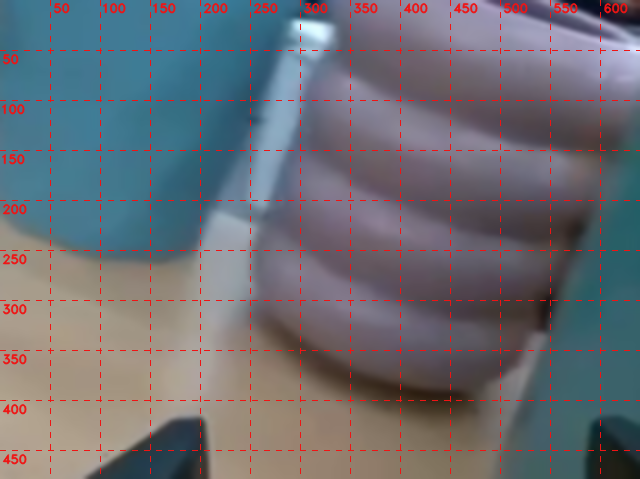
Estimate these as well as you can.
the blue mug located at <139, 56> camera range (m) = 0.242
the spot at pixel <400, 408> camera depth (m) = 0.248
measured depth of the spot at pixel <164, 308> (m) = 0.257
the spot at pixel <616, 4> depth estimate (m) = 2.978
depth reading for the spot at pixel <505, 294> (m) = 0.240
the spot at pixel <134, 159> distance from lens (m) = 0.257
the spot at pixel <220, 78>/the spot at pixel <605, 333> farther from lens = spot at pixel <220, 78>
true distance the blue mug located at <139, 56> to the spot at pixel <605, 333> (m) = 0.151
